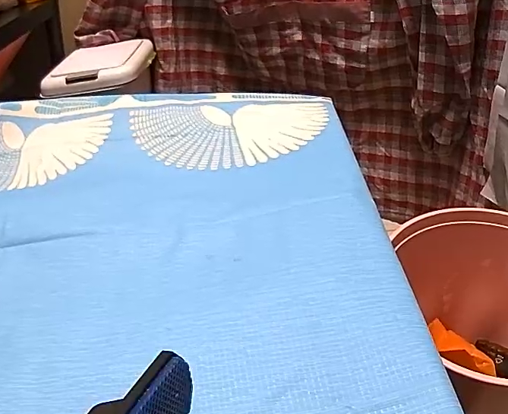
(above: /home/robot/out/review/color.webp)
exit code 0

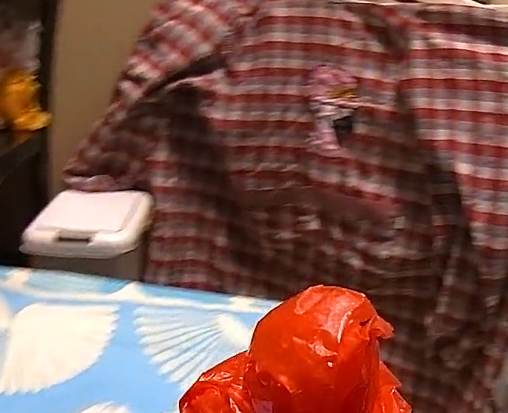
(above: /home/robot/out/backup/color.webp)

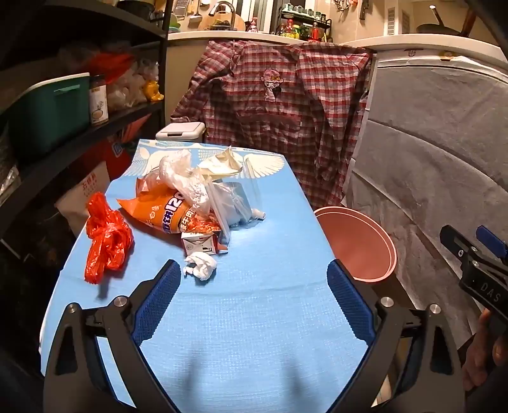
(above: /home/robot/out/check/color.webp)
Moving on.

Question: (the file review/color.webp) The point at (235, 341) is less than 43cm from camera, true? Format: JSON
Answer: {"result": true}

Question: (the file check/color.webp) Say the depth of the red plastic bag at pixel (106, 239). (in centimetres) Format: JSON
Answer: {"result_cm": 21.2}

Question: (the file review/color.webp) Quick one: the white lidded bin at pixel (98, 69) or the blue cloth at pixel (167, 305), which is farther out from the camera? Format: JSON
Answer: {"result": "white lidded bin"}

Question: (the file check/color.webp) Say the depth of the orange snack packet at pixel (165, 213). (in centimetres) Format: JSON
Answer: {"result_cm": 27.8}

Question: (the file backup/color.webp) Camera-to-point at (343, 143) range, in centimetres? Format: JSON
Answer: {"result_cm": 79.6}

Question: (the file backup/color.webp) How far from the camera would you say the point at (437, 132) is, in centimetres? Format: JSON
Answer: {"result_cm": 65.4}

